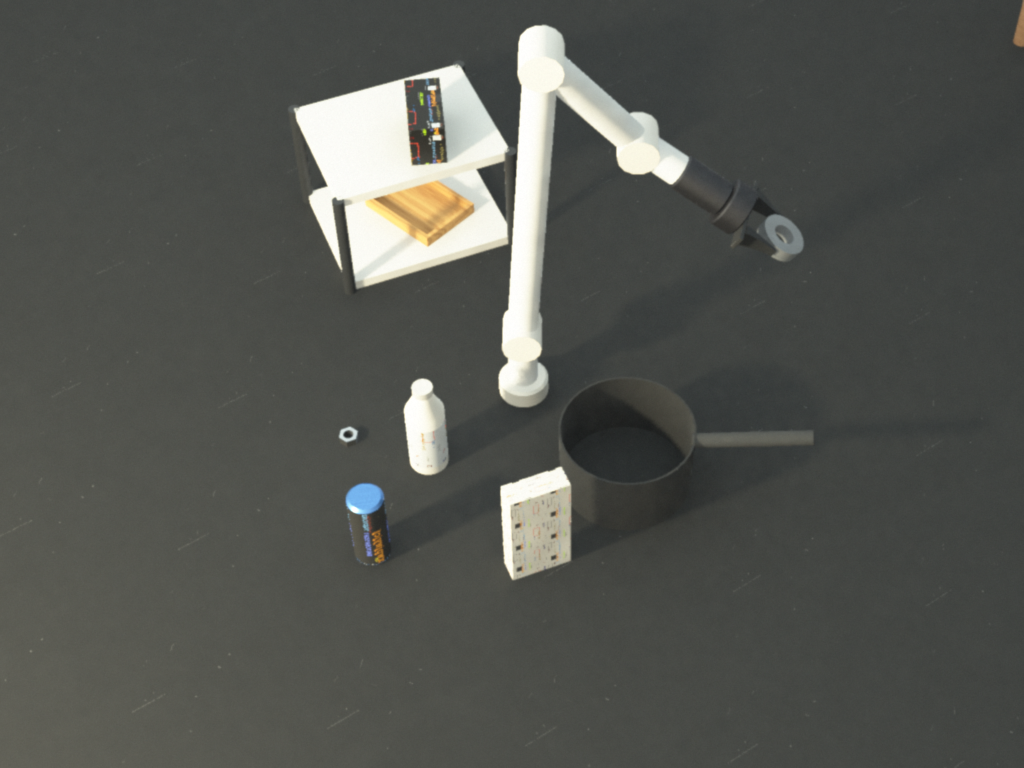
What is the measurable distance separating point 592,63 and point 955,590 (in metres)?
1.270

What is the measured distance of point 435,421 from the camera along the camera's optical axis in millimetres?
2457

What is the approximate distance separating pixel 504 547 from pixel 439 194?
76.2cm

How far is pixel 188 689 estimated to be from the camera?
231.6 centimetres

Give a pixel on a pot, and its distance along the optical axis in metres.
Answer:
[639,449], 2.560 metres

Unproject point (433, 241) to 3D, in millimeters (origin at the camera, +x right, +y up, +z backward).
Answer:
(-132, 239, -2836)

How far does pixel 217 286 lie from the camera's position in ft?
9.216

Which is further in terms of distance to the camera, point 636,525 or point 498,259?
point 498,259

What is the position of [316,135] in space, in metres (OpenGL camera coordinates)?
(-0.317, 0.403, -2.738)

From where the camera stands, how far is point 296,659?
2.342 metres

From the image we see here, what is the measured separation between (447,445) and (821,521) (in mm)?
565

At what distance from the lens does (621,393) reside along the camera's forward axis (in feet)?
8.305

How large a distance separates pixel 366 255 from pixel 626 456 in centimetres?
59.3

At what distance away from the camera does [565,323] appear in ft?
8.975

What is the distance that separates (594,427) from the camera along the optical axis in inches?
101.30

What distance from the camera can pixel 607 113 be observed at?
2234 millimetres

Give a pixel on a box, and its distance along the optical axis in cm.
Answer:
(536, 523), 233.4 cm
